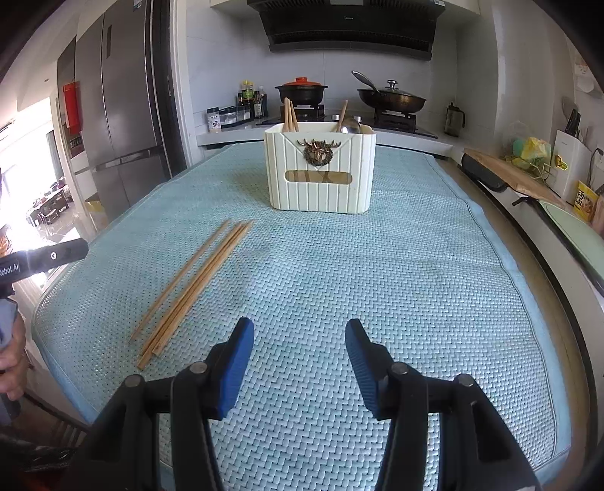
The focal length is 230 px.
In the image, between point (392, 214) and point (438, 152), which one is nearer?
point (392, 214)

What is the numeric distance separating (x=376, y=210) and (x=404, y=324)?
215 mm

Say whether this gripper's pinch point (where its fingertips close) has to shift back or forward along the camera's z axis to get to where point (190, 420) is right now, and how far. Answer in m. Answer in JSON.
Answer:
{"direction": "back", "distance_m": 0.079}

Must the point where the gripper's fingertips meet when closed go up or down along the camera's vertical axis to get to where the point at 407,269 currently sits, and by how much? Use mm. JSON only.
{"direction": "up", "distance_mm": 27}

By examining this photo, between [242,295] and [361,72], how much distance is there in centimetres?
136.1

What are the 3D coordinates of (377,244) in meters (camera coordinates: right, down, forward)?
(0.102, -0.021, 0.287)

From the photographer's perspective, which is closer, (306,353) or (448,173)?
(306,353)

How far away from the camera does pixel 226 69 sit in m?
0.86

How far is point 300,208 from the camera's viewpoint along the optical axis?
353mm

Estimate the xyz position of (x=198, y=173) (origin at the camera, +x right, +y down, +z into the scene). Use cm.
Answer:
(-27.5, -24.2, 56.4)

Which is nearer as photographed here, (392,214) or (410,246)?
(410,246)

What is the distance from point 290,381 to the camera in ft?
0.52

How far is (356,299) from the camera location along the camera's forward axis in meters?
0.22

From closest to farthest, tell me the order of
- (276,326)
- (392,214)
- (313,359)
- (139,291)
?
(313,359)
(276,326)
(139,291)
(392,214)

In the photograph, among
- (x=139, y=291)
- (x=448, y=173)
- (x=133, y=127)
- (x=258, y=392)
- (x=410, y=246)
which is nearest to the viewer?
(x=258, y=392)

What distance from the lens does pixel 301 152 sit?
294 millimetres

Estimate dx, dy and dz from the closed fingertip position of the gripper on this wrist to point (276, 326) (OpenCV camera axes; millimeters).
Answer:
(-21, 21, 71)

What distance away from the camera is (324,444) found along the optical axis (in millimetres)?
119

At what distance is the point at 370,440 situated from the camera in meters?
0.12

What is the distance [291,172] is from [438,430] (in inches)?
13.55

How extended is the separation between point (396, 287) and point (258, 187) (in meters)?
0.33

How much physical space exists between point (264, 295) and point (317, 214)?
16.4cm

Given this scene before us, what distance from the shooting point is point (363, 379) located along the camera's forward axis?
0.08 metres

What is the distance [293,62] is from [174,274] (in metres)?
1.37

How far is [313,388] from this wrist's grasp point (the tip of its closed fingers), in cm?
6.4

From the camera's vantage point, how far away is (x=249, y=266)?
256 millimetres

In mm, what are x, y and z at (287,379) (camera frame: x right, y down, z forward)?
(-8, 90, 161)
